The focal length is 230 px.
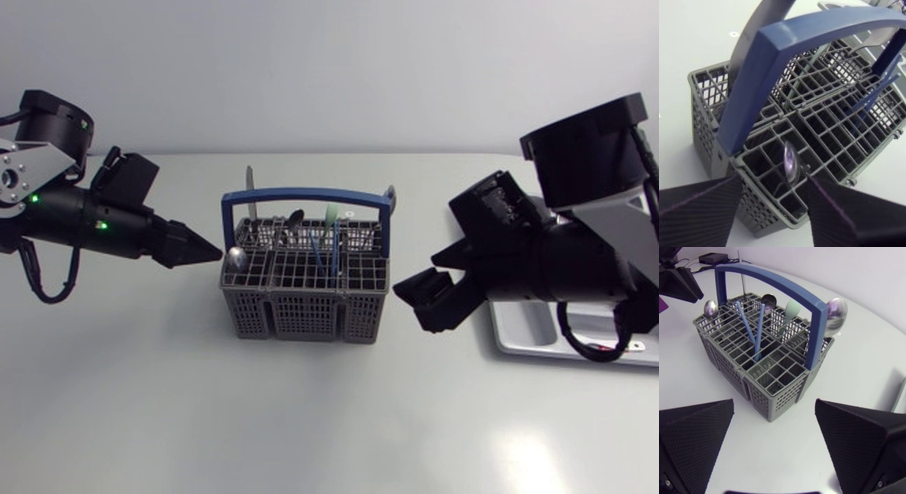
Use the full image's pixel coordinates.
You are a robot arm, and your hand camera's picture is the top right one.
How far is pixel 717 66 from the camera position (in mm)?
191

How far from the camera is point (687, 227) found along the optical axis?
58mm

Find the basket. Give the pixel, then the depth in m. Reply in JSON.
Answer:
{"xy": [807, 127], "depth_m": 0.184}

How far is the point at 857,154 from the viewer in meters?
0.193

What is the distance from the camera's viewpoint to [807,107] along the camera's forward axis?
0.635ft

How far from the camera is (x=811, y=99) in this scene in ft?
0.652

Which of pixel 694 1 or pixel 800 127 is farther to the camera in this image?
pixel 694 1

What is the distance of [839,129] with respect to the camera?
197mm

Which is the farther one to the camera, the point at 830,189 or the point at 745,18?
the point at 745,18

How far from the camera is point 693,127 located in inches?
8.97

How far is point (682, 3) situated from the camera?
0.429m

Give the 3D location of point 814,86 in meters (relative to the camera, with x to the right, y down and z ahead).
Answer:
(0.031, -0.036, 0.217)

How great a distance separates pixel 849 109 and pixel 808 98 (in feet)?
0.145

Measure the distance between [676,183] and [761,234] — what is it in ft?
0.369

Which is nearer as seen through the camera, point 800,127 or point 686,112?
point 800,127

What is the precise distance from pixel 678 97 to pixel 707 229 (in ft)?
0.877

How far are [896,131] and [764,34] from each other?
0.188 m

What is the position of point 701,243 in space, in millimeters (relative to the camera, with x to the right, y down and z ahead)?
(-28, 41, 67)
